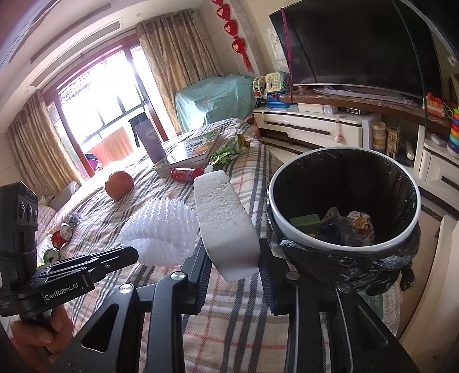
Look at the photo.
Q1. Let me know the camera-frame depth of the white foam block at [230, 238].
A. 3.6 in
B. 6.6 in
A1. A

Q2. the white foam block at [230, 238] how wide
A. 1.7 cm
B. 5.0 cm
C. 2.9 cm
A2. C

